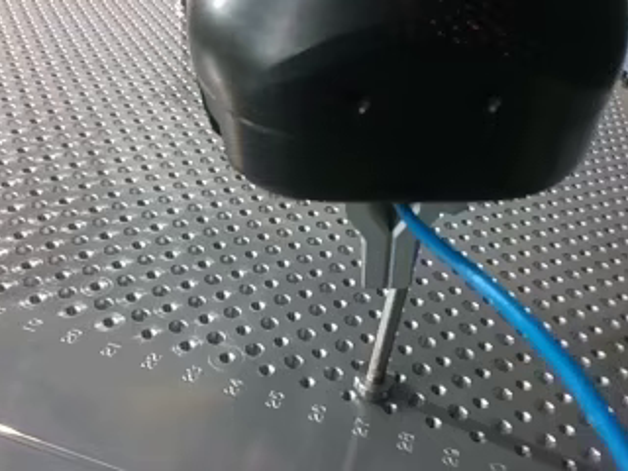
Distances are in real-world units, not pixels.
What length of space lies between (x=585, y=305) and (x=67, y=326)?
285mm

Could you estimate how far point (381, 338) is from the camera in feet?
0.842

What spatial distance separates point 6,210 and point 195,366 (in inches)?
6.51

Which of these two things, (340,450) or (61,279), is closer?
(340,450)

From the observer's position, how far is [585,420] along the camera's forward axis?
27.9cm

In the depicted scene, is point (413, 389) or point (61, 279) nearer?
point (413, 389)

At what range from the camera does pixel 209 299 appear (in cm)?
31.4

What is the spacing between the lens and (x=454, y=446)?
0.835ft

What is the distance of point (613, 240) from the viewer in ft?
1.354

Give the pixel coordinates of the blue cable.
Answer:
[524, 332]

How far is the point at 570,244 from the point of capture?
1.330ft

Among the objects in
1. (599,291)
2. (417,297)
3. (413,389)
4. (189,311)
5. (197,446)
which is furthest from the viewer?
(599,291)

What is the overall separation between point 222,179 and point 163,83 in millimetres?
172

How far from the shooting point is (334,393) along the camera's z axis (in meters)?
0.272

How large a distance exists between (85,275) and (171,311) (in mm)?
51

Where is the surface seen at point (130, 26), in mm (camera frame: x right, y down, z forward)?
(-194, -221, 651)

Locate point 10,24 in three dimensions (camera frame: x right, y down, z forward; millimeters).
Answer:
(-297, -207, 607)

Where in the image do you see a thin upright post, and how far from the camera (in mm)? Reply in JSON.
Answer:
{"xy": [385, 340], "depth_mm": 256}

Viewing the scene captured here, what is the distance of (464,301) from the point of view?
1.110ft
